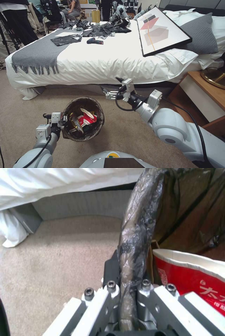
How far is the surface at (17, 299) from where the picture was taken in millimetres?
About 567 millimeters
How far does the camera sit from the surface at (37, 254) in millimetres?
About 685 millimeters
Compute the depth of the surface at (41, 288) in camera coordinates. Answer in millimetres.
About 582 millimeters
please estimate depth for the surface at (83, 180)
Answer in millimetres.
About 467 millimeters
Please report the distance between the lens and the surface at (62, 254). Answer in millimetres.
About 662 millimeters
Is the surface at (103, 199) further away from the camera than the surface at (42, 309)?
Yes
